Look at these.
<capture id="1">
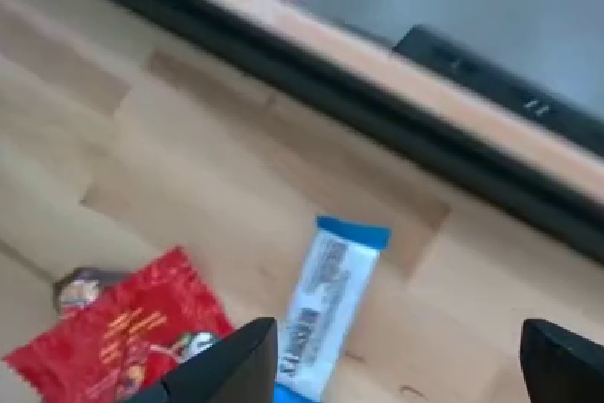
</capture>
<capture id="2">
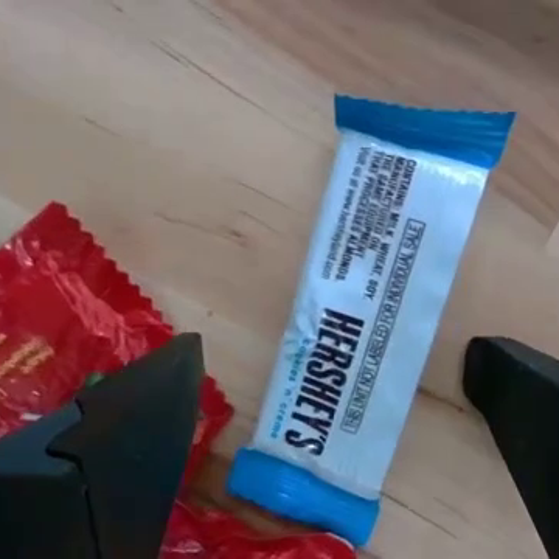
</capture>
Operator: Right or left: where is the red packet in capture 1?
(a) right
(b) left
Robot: b
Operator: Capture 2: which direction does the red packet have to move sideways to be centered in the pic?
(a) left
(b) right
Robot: b
